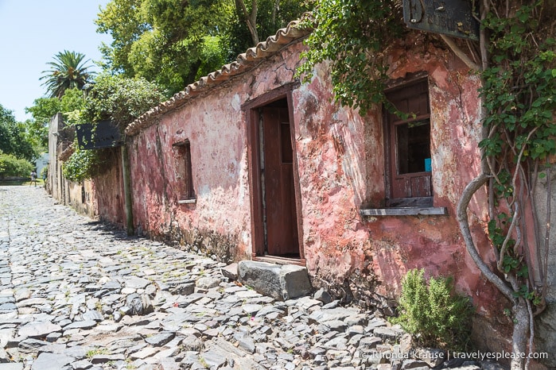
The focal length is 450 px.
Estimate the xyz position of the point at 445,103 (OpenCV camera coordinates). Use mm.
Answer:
(1365, -663, 3697)

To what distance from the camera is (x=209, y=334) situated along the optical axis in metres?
4.60

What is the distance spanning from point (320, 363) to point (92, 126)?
1036 cm

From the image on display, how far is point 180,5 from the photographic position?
13.8 metres

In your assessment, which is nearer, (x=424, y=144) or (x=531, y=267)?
(x=531, y=267)

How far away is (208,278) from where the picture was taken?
6.47 meters

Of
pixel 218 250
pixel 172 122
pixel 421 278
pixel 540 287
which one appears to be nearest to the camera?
pixel 540 287

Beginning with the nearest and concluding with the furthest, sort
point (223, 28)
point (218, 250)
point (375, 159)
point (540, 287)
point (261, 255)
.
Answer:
1. point (540, 287)
2. point (375, 159)
3. point (261, 255)
4. point (218, 250)
5. point (223, 28)

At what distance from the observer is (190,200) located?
27.8ft

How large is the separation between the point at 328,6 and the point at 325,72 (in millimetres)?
1057

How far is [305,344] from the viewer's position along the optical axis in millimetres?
4137

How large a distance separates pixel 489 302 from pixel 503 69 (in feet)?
5.61

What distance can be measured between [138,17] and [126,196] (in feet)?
28.3

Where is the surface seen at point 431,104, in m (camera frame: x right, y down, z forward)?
(1.29, -0.68, 3.83)

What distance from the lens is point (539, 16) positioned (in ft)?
10.0

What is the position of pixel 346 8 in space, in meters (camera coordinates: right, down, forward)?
(0.57, -1.47, 3.77)

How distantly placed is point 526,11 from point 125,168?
10.9 m

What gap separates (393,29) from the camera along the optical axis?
12.7 feet

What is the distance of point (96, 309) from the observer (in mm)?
5523

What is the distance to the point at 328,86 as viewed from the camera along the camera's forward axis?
193 inches

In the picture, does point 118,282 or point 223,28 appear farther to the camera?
point 223,28

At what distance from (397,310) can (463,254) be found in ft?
2.91

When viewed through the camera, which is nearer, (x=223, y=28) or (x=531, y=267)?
(x=531, y=267)
